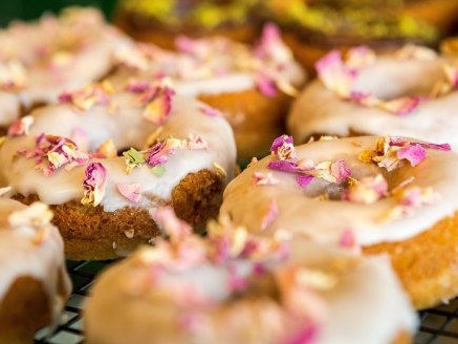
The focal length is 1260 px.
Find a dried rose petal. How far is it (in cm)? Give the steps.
Location: (94, 184)
Opposite edges: (90, 203), (97, 163)
Size in the image = √((97 − 90)² + (203 − 163)²) = 41 px
Physical size ≈ 1.4 cm
Depth = focal length × physical size / size in the image = 1260 × 1.4 / 41 = 43.0 cm
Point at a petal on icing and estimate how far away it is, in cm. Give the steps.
Location: (334, 73)
Opposite edges: (324, 56), (348, 95)
Size in the image = √((348 − 324)² + (95 − 56)²) = 46 px
Physical size ≈ 1.9 cm
Depth = focal length × physical size / size in the image = 1260 × 1.9 / 46 = 52.0 cm
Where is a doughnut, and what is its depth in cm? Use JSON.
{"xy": [374, 206], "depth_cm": 38.8}
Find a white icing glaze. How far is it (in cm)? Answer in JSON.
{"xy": [351, 214], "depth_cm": 38.2}
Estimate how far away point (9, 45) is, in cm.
58.8
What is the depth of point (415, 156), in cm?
41.7
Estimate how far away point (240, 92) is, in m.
0.522
